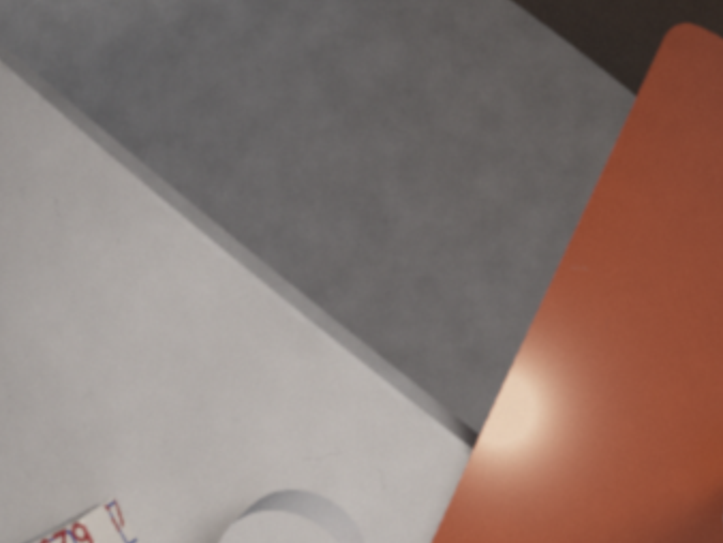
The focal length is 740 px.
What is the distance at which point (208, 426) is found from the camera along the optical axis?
0.278 m

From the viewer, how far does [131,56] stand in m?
1.202

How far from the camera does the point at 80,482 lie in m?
0.294

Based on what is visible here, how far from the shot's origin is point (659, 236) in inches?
9.29

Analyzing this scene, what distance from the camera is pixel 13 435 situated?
11.83 inches

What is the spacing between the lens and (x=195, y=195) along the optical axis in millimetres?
1183

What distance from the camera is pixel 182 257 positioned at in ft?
0.908

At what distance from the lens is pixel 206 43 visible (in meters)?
1.171
